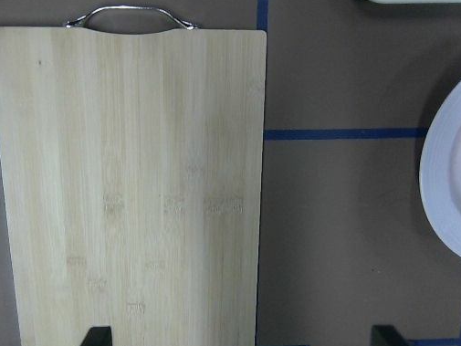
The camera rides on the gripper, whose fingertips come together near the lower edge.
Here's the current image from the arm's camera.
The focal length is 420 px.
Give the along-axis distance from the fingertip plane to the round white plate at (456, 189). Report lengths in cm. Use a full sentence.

The fingertips would draw level with the round white plate at (456, 189) after a forward move of 24.9 cm.

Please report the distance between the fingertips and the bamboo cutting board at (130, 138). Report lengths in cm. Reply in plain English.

Distance from the fingertips to the bamboo cutting board: 25.8 cm.

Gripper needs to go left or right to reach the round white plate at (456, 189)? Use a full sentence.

Aligning the TCP with the round white plate at (456, 189) requires a shift to the right.

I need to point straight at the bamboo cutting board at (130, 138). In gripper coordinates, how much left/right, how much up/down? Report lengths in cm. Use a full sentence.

The alignment correction needed for the bamboo cutting board at (130, 138) in the gripper's own frame is 8.0 cm left and 7.7 cm up.

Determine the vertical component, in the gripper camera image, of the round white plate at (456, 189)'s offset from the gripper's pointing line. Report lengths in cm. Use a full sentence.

In the gripper frame, the vertical correction needed to align with the round white plate at (456, 189) is 2.8 cm up.

